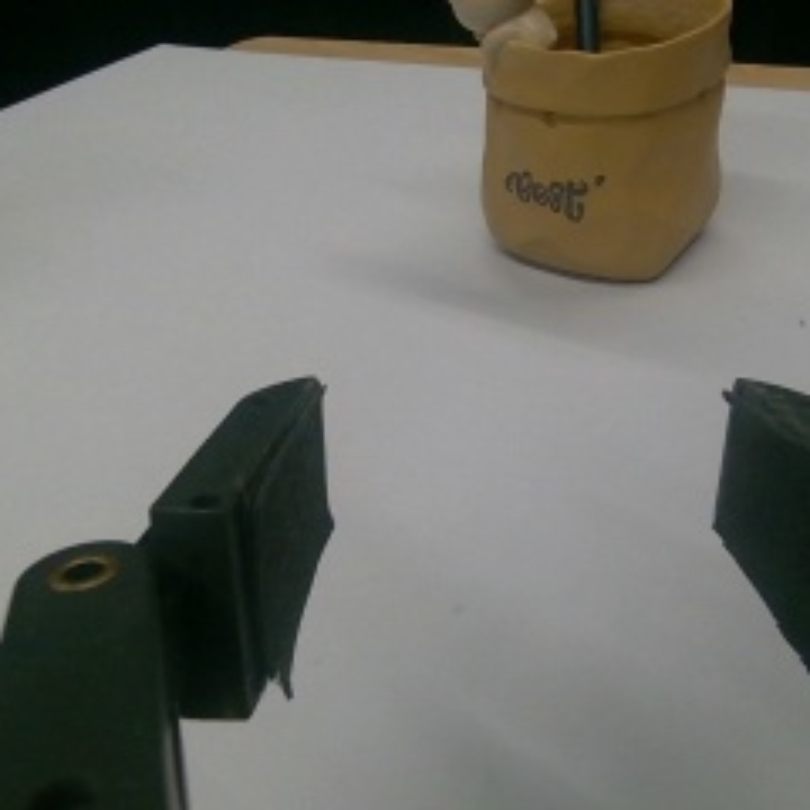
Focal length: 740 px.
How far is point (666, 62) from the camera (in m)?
0.204
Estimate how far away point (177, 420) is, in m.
0.234
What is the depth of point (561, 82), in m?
0.215
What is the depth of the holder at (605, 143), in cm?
23.8
